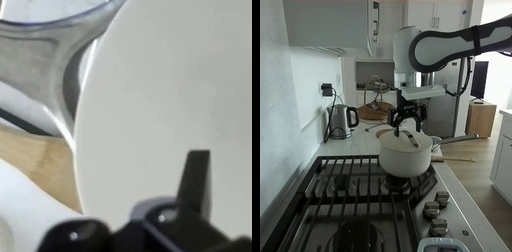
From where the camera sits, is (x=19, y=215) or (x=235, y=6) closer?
(x=235, y=6)

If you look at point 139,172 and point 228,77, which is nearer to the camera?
point 228,77

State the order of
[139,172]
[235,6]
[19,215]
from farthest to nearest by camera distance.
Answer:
[19,215] → [139,172] → [235,6]

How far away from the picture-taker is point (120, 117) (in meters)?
0.193

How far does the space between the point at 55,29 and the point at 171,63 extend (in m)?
0.049

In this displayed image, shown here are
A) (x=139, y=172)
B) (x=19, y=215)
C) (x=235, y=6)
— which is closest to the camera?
(x=235, y=6)

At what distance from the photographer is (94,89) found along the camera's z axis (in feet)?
0.628

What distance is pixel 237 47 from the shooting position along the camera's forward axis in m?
0.171

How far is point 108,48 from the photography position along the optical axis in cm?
18.5

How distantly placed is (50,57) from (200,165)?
0.086 metres

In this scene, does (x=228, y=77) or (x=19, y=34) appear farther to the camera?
(x=19, y=34)

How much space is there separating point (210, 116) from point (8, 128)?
23.4 centimetres

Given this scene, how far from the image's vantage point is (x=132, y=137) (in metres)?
0.194

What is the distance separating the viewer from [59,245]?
0.110 metres

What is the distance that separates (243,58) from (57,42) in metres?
0.073

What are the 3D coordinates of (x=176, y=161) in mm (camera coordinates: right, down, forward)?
(20, 14, 193)

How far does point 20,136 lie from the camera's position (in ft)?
1.250

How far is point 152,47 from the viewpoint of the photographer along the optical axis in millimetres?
180

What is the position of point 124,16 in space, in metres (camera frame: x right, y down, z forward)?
(0.000, -0.039, 0.179)

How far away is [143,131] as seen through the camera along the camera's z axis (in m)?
0.192

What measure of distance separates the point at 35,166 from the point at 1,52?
0.187m

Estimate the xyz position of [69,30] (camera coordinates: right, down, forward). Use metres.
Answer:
(-0.021, -0.037, 0.199)
